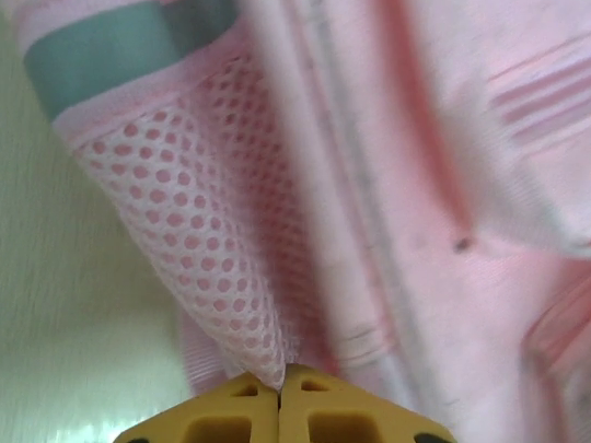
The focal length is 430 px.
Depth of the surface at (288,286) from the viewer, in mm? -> 89 mm.
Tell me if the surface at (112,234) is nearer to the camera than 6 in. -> Yes.
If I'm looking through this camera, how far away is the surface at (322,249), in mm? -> Depth: 84 mm.
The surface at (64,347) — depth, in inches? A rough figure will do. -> The camera is 4 in from the surface at (64,347).
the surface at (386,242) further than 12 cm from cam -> No.
